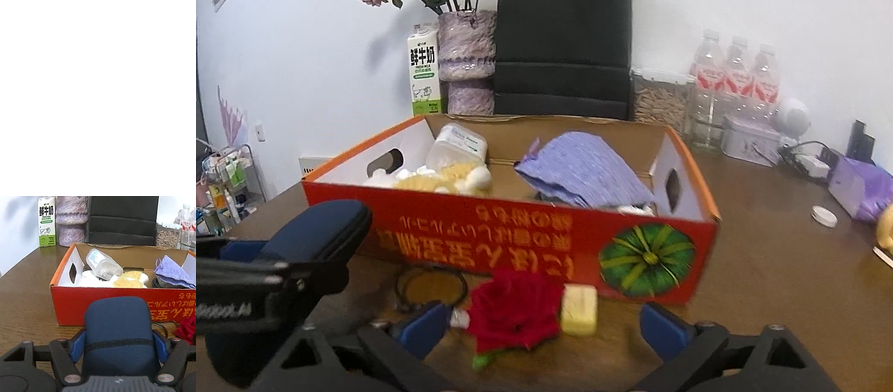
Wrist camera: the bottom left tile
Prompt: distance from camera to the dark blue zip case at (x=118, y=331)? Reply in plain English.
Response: Approximately 133 millimetres.

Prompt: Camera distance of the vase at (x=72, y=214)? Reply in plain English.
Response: It's roughly 562 millimetres from the lens.

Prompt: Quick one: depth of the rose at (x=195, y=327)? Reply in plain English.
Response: Depth: 200 millimetres.

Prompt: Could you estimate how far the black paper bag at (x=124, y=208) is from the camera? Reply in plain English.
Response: That's 545 millimetres.

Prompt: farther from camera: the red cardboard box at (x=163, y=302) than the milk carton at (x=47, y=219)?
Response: No

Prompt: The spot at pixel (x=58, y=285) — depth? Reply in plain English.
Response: About 228 millimetres from the camera.

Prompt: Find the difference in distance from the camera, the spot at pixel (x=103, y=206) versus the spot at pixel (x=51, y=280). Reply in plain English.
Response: Approximately 326 millimetres.

